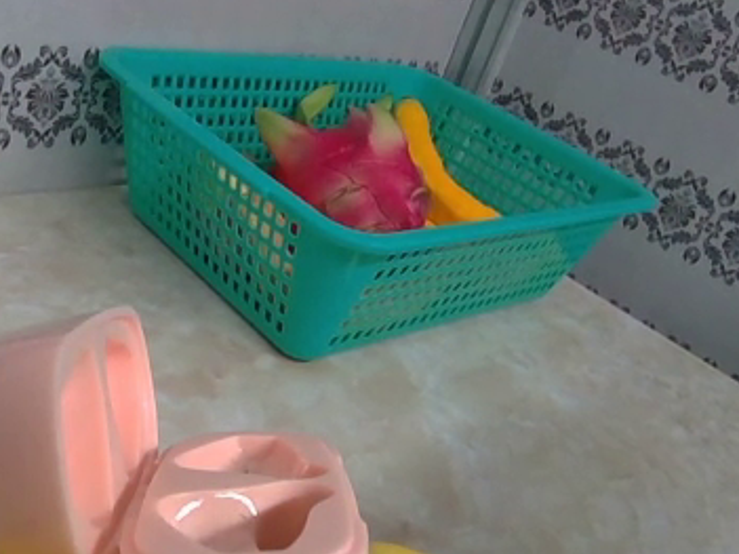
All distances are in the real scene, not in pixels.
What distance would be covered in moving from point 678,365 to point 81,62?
1.607 feet

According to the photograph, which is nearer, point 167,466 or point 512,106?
point 167,466

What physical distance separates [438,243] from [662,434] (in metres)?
0.23

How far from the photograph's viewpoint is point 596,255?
2.681 feet

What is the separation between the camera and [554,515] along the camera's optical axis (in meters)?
0.45

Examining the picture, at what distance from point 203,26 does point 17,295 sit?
254 millimetres

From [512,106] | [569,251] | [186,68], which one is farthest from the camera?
[512,106]

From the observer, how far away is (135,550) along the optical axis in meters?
0.06

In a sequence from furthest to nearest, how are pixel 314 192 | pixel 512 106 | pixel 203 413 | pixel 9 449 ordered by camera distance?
pixel 512 106 > pixel 314 192 > pixel 203 413 > pixel 9 449

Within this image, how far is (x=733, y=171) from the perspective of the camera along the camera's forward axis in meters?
0.73

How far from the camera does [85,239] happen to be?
1.710ft

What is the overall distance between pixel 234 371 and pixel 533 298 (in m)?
0.29

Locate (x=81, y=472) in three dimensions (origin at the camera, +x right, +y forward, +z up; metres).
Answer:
(-0.024, 0.066, -0.016)

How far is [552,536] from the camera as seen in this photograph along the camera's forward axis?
1.421 ft

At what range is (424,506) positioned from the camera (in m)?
0.42

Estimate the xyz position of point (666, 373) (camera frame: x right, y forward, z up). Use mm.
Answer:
(214, 641, -71)

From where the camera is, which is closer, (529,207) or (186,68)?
(186,68)

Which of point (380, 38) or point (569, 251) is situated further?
point (380, 38)

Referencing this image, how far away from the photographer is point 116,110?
569 millimetres

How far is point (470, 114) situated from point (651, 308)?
0.24 meters

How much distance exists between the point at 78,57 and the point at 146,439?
49.3 cm

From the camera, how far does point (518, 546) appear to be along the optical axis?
417 mm

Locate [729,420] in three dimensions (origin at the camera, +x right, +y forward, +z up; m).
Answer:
(0.246, 0.611, -0.099)
